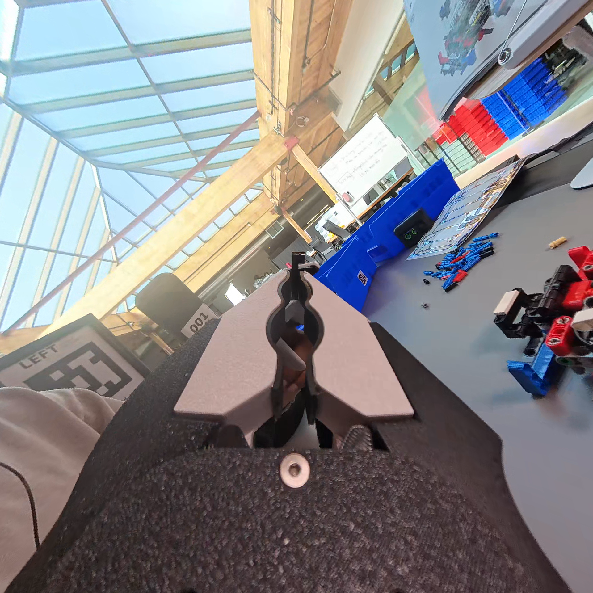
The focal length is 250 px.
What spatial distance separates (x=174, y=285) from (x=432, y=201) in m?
0.657

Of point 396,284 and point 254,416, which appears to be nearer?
point 254,416

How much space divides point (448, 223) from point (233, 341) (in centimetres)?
51.5

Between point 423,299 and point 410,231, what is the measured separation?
0.286m

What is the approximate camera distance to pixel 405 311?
0.354 m

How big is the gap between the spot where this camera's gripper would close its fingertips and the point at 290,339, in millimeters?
101

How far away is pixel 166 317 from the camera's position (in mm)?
241

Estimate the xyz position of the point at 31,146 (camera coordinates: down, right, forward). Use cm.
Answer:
(-236.2, -415.8, 391.1)

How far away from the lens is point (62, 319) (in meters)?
4.581

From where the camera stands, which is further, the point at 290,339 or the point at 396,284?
the point at 396,284

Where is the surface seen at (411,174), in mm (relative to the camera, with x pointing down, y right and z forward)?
(-1675, 1573, 3402)

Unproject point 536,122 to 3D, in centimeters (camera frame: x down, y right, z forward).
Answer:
(-242.7, 334.9, 347.0)

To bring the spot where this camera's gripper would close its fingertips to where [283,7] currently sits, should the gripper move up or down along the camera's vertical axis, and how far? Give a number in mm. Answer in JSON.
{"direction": "up", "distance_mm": 3656}

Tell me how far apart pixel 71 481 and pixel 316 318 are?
0.313m

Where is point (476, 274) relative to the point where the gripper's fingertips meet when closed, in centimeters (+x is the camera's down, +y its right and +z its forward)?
(-1.1, 21.3, 14.1)

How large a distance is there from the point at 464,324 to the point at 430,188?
0.528 metres

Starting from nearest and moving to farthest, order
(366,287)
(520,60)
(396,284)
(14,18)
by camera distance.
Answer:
1. (520,60)
2. (396,284)
3. (366,287)
4. (14,18)

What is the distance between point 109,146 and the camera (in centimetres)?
484.3

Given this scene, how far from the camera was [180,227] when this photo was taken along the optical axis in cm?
491.5

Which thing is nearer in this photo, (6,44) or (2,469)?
(2,469)

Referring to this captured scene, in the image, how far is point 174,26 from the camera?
3543 mm

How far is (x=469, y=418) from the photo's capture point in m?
0.064

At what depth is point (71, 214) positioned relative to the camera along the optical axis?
4952 millimetres

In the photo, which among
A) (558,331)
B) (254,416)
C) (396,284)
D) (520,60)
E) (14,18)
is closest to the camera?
(254,416)

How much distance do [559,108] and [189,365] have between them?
5.346 metres

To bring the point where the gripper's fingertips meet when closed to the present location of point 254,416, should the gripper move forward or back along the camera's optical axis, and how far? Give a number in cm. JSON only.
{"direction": "back", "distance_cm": 8.3}

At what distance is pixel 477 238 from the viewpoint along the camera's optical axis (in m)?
0.356
